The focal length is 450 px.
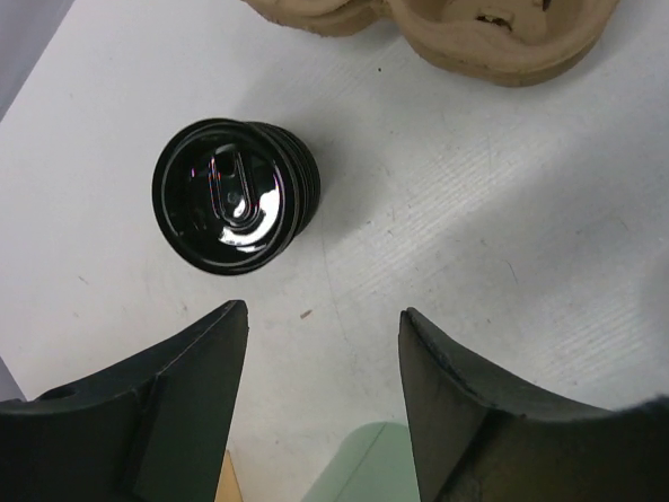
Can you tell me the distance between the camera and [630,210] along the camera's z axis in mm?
257

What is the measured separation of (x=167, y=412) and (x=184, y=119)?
1.116ft

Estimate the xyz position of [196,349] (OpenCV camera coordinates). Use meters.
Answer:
(-0.031, 0.022, 0.100)

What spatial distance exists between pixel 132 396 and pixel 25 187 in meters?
0.504

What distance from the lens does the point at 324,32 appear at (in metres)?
0.264

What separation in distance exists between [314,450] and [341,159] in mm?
240

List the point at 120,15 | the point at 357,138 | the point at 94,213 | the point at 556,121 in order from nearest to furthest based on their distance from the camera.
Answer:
the point at 556,121 < the point at 357,138 < the point at 120,15 < the point at 94,213

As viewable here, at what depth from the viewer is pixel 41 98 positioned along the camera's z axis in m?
0.442

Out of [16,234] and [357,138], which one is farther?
[16,234]

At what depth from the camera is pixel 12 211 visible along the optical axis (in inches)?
19.03

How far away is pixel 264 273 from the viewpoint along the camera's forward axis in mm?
365

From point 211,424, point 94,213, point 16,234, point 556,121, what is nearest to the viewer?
point 211,424

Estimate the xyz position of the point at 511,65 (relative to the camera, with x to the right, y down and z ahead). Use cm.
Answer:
(8.3, -8.7, 20.8)

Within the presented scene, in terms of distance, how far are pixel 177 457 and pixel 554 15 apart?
0.831ft

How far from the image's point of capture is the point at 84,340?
0.466m

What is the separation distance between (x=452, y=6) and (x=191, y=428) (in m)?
0.245

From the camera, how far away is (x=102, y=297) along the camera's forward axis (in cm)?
44.6

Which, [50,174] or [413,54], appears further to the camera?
[50,174]

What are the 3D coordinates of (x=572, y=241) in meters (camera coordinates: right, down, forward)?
(0.147, -0.006, 0.271)

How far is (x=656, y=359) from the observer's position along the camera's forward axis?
26.1cm

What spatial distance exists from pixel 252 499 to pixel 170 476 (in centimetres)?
37.3

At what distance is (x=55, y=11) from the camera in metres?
0.418

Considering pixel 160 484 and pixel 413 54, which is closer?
pixel 160 484
